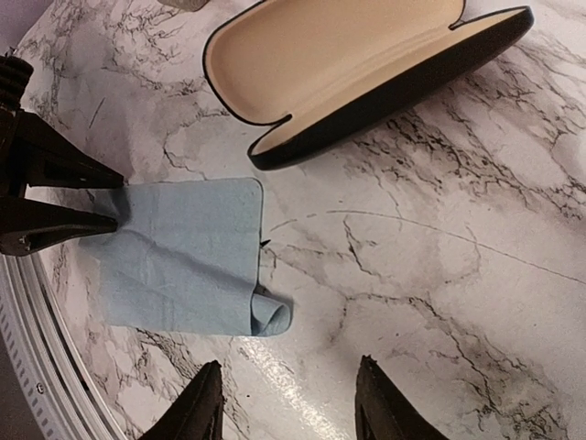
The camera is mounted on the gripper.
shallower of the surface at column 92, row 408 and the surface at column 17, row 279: the surface at column 92, row 408
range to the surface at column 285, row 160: 11.2 cm
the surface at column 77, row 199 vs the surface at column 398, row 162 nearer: the surface at column 398, row 162
